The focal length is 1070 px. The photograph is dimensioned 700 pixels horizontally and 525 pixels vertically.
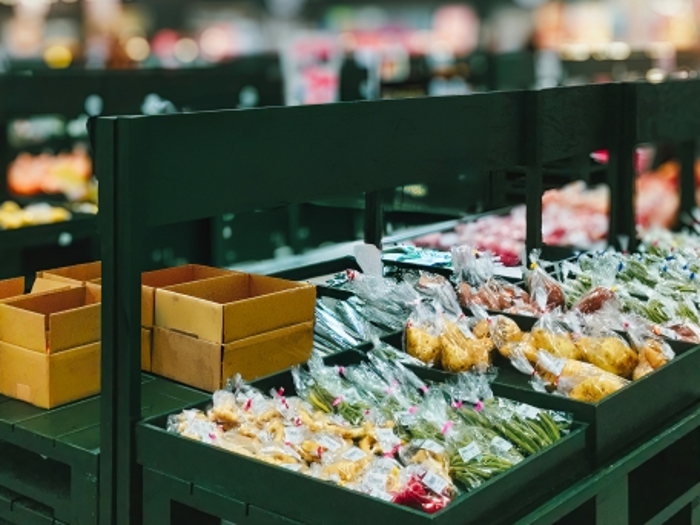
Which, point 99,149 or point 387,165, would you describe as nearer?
point 99,149

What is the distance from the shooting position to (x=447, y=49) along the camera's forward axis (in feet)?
66.3

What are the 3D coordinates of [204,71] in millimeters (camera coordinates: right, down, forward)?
(-1014, -1338, 7583)

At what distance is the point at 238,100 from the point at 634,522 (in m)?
5.74

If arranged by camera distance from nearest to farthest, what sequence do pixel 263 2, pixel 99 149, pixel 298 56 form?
pixel 99 149, pixel 298 56, pixel 263 2

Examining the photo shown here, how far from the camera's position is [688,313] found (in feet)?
10.2

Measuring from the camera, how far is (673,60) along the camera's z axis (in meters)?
8.47

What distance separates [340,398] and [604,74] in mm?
5590

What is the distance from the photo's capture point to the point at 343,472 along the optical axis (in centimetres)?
217

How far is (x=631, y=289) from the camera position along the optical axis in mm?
3304

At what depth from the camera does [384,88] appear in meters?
9.33

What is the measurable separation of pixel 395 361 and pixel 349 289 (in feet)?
2.02

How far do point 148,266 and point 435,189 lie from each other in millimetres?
1674

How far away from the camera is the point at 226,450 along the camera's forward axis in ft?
7.03

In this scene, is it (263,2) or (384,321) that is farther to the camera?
(263,2)

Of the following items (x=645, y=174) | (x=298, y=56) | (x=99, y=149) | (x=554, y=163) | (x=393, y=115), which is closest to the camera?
(x=99, y=149)

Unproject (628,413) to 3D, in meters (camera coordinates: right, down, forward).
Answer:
(0.64, 0.35, 2.44)

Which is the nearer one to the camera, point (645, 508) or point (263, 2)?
point (645, 508)

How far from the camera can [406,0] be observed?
2186 centimetres

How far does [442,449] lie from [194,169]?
0.81 m

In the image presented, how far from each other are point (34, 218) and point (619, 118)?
3.22m

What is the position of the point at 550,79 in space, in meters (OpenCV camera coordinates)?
(1.67, -1.53, 8.90)

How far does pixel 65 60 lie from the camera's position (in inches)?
505
